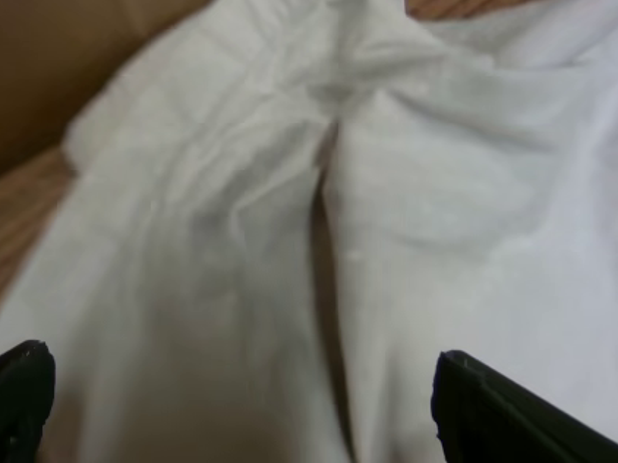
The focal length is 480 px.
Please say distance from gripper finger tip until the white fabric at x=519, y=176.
That's about 13.6 centimetres.
